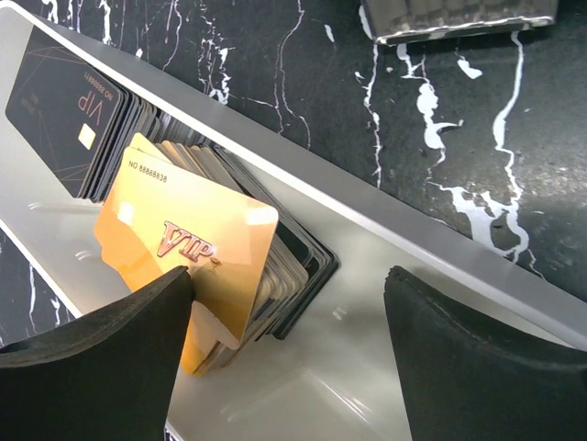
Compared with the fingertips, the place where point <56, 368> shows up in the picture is lower.
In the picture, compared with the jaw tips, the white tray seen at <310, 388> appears lower.
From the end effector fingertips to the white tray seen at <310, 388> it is 0.08 m.
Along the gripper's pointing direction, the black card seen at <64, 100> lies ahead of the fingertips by 0.08 m.
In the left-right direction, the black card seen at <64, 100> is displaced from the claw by 0.10 m left.
